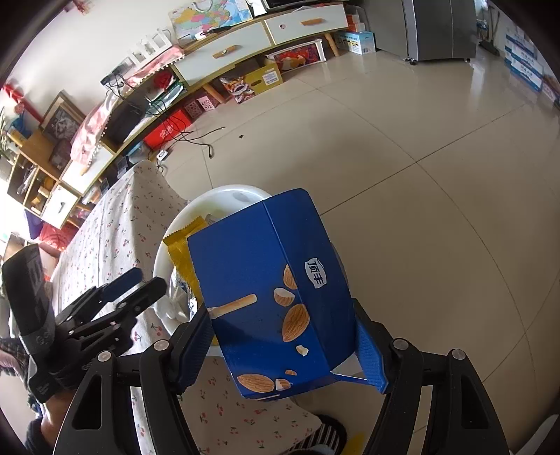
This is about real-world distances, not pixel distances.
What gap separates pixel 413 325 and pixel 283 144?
0.666 metres

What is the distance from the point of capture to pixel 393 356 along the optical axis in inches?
2.64

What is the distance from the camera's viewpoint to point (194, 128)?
96.3 cm

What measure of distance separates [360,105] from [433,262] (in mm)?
640

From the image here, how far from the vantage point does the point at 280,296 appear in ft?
0.311

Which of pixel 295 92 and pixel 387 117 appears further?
pixel 295 92

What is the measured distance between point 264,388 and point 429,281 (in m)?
0.465

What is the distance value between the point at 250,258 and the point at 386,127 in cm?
73.7

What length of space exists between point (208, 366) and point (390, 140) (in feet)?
2.435

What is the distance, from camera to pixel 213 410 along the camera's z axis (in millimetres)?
192

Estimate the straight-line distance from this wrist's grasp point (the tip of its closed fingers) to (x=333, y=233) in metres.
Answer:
0.413

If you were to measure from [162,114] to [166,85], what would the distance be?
17.4 centimetres

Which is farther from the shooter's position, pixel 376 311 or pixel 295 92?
pixel 295 92

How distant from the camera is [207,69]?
2.425 ft

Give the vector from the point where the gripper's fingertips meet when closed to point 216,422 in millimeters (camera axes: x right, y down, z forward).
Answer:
(-76, 168, 51)

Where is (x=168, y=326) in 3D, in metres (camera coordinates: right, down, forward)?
(-0.125, 0.089, 0.204)

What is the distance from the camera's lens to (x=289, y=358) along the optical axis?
8.8 centimetres

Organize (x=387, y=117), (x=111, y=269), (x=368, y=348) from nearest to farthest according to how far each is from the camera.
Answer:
(x=368, y=348) → (x=111, y=269) → (x=387, y=117)

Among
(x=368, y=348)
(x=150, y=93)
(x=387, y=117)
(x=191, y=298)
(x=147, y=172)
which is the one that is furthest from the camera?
(x=150, y=93)

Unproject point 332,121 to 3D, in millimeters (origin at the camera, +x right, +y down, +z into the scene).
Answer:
(184, -450, 667)

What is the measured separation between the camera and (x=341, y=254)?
492 mm

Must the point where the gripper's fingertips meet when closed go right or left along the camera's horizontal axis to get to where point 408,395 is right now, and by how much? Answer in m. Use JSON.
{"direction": "right", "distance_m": 0.038}

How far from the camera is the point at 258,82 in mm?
841

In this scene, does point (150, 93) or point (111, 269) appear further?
point (150, 93)

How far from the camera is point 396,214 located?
1.580ft

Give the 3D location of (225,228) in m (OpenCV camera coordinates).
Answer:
(-0.029, -0.009, 0.108)

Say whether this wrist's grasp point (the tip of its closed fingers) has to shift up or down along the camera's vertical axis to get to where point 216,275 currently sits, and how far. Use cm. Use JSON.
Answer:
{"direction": "up", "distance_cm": 2.2}
